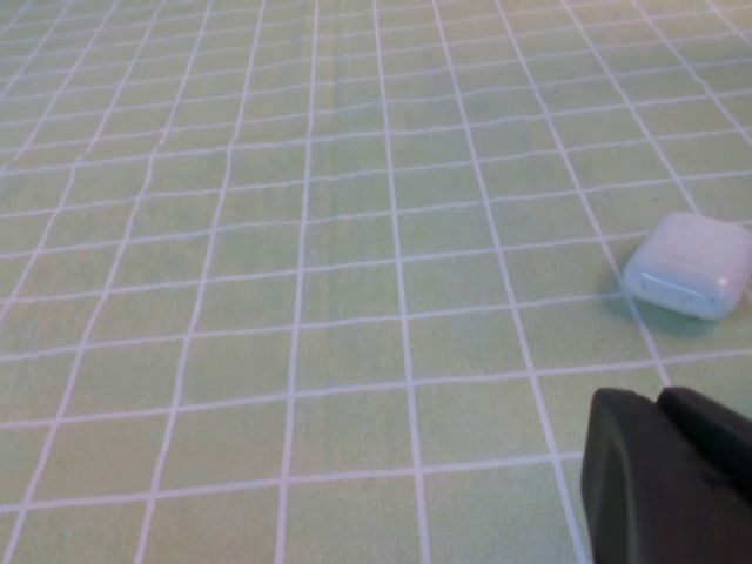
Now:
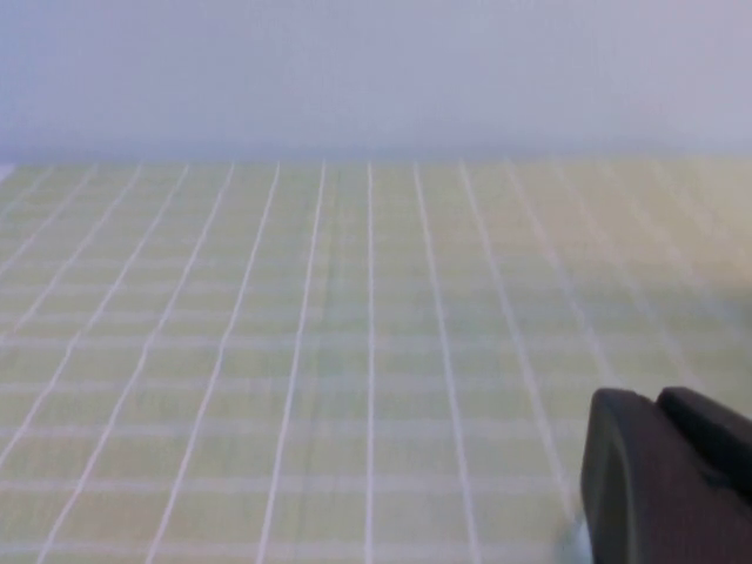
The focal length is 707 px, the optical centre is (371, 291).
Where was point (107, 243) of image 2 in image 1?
[96, 68]
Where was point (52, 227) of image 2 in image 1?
[37, 59]
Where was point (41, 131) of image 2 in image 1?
out of view
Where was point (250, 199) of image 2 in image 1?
[242, 6]
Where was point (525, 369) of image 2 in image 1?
[555, 142]
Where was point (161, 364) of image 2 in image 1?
[169, 178]
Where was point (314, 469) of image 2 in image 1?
[339, 259]
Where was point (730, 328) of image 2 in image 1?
out of view
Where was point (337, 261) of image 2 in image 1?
[343, 58]
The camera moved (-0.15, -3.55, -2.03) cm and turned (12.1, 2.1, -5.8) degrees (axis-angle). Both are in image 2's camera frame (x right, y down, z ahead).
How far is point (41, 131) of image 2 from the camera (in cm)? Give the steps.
In image 1: out of view, so can't triangulate
Estimated depth ≈ 74.1 cm
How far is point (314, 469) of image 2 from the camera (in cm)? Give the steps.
In image 1: (339, 259)
Lens distortion: small
Without the rotation = (339, 259) rotated by (-12.1, -2.1, 5.8) degrees = (308, 405)
Shift in y = 405 − 469 = -64 px
Pixels from centre = 405 − 291 = 114 px
Depth = (focal length × move down − pixels from centre × move ahead) ÷ shift = (707 × (-3.55) − 114 × (-2.03)) ÷ (-64) = (-2509.85 − (-231.42)) ÷ (-64) = -2278.43 ÷ (-64) = 35.6 cm
